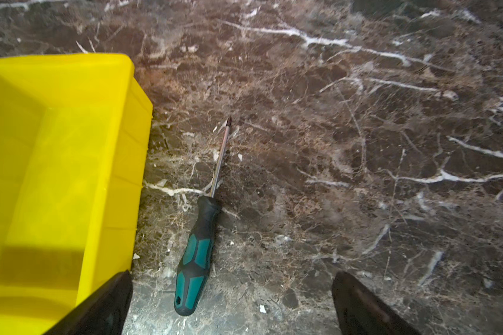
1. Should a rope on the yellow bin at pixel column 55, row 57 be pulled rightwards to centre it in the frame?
Yes
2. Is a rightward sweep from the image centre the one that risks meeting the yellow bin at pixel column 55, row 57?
No
